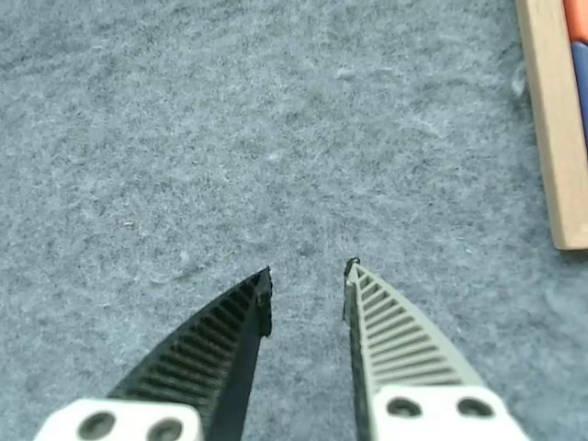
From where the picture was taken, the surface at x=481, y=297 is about 13.3 cm away.
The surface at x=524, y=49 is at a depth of 13.2 cm.
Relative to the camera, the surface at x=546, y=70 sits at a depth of 12.5 cm.
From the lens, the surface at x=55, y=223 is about 16.8 cm away.
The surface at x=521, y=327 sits 13.0 cm from the camera.
